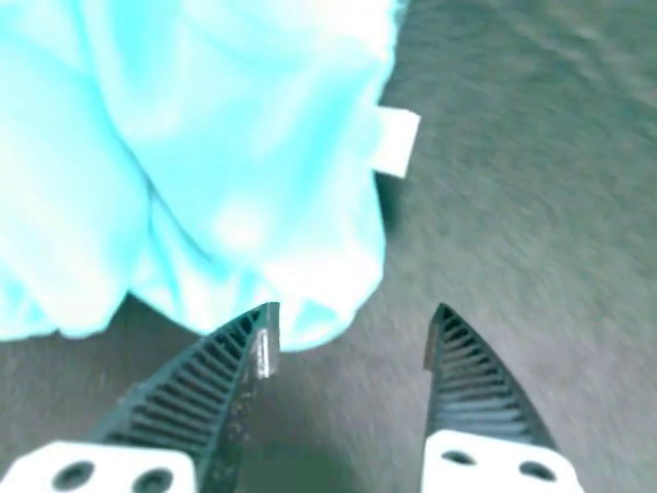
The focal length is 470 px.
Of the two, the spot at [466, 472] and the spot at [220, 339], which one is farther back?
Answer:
the spot at [220, 339]
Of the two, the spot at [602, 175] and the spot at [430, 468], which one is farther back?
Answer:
the spot at [602, 175]
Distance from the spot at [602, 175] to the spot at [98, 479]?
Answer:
156 millimeters
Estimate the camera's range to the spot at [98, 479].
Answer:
67 millimeters
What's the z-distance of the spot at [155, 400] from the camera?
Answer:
86 millimeters
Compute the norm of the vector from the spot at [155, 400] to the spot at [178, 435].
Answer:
9 millimeters
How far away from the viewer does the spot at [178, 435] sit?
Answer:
81 millimeters
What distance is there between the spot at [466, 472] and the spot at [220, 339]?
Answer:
60 millimeters
